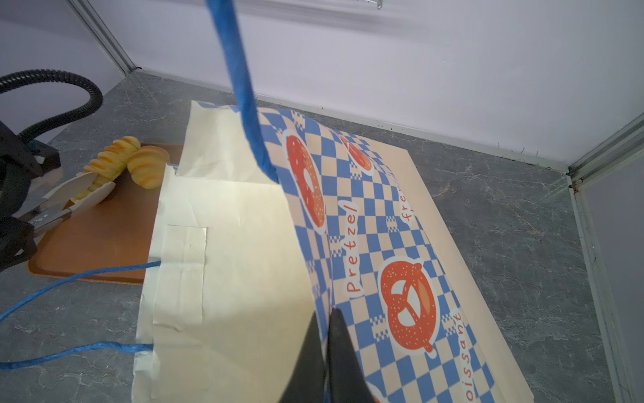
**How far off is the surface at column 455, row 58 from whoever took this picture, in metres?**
About 0.401 metres.

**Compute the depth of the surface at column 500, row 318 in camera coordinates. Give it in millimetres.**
About 331 millimetres.

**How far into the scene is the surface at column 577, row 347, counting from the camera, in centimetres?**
About 31.1 centimetres.

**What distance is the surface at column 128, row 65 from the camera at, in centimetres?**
About 67.4 centimetres.

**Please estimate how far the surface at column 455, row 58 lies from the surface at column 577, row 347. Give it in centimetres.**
About 44.8 centimetres.

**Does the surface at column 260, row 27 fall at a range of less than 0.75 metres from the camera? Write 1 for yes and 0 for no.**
1

